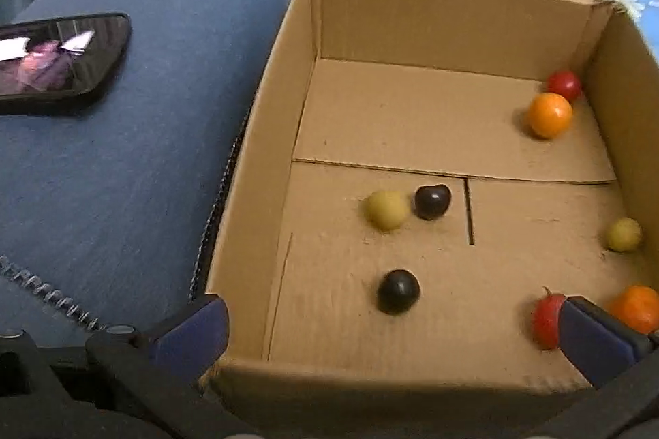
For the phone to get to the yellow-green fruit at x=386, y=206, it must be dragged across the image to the right.
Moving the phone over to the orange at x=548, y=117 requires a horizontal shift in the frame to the right.
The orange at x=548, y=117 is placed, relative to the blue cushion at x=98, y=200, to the right in this shot.
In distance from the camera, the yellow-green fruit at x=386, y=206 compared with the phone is farther.
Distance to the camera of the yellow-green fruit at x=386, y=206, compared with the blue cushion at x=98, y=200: farther.
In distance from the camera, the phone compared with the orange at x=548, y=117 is closer.
